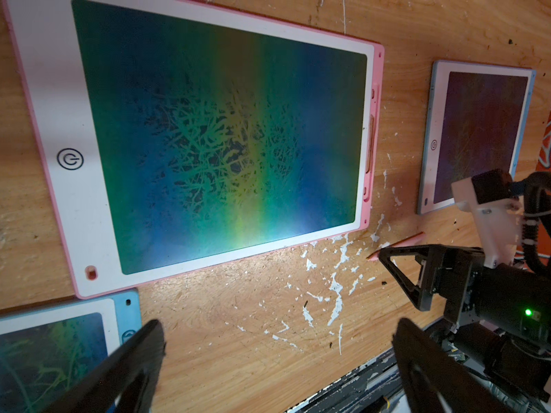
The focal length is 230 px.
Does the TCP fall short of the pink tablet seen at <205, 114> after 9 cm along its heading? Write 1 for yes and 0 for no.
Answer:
1
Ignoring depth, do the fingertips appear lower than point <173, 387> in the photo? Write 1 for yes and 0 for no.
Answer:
0
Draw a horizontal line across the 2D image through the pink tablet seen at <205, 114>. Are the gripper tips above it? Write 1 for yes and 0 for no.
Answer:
0
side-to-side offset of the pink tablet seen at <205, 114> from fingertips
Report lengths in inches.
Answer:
2.2 to the left
